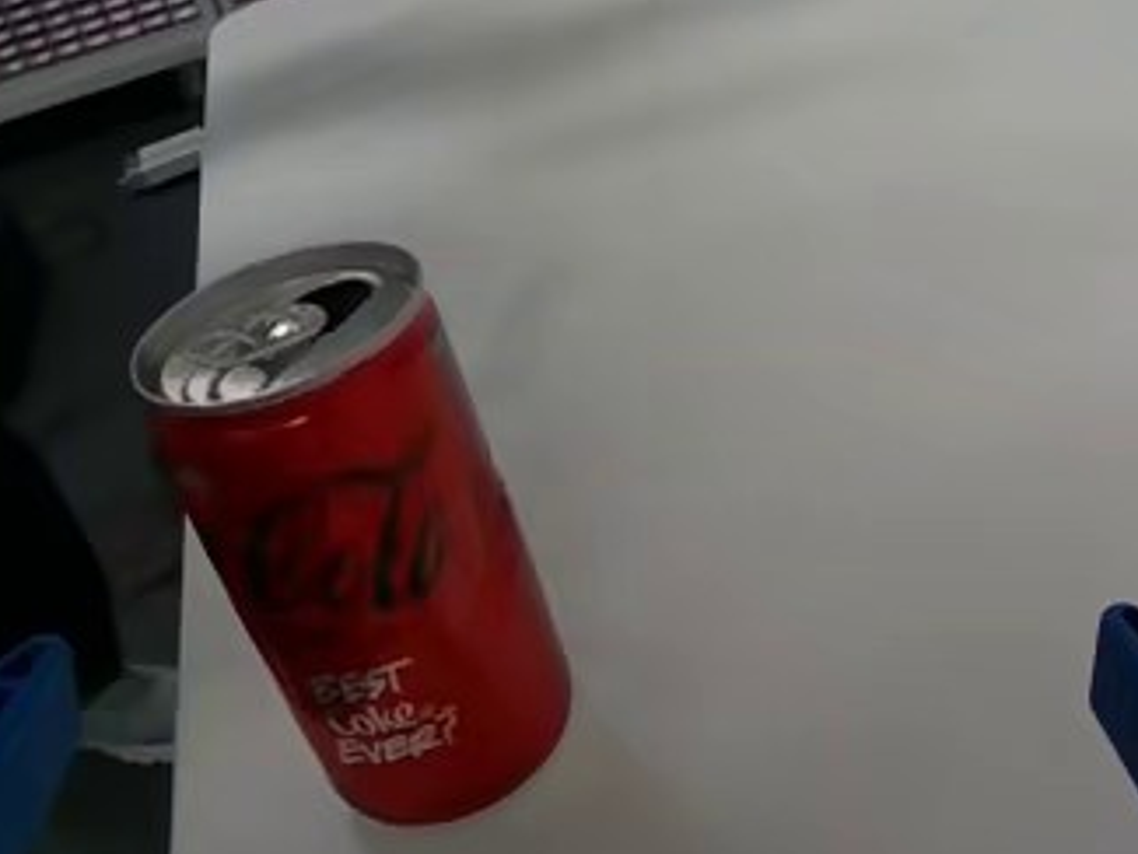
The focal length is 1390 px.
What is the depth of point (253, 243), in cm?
53.8
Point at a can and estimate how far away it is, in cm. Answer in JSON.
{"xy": [358, 533], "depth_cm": 22.6}
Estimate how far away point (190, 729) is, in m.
0.303
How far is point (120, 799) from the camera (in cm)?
150.7
